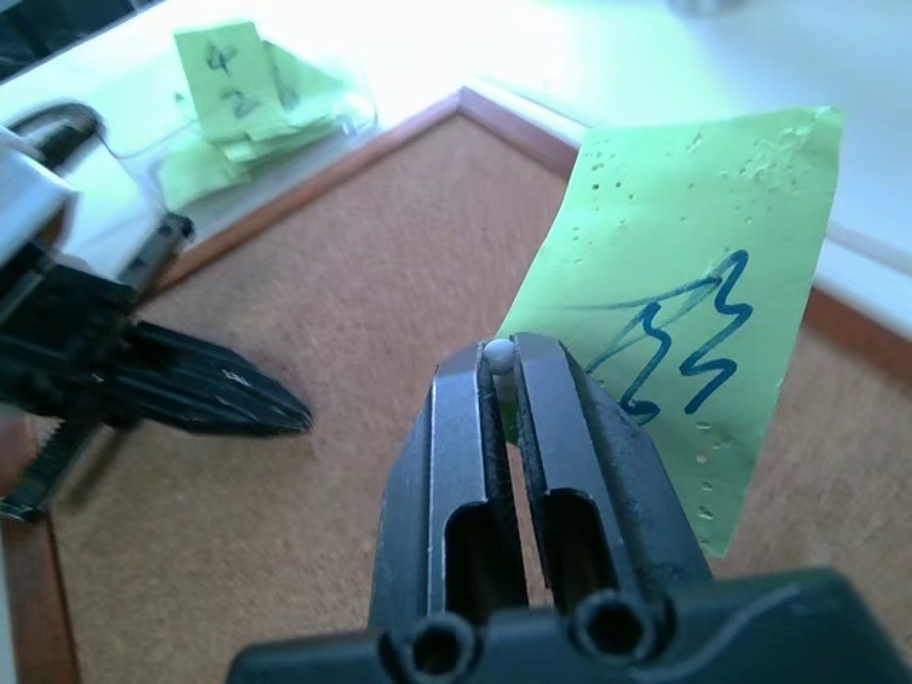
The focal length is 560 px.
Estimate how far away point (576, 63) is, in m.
0.342
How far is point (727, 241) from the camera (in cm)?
10.4
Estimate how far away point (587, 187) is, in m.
0.126
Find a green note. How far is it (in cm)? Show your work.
Position in the image: (670, 277)
Opposite edges: (538, 255), (794, 339)
Size in the image = sqrt((794 - 538)^2 + (339 - 255)^2) = 269 px
Physical size: about 5.3 cm
Depth = focal length * physical size / size in the image = 560 * 5.3 / 269 = 11.0 cm
